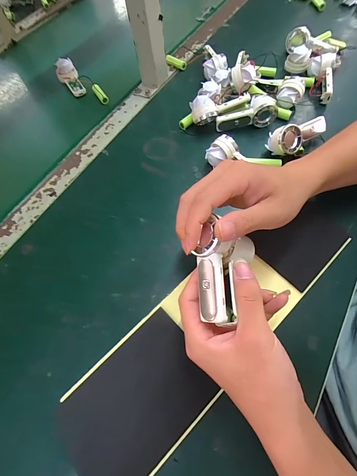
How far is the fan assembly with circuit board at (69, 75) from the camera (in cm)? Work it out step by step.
Edge pixels: (58, 58), (78, 97)
Real size ≈ 8.9 cm
Size in the image = √((78 - 58)² + (97 - 58)²) = 44 px
Focal length ≈ 240 px
Distance from the camera = focal length · real size / size in the image = 240 · 8.9 / 44 = 48.5 cm
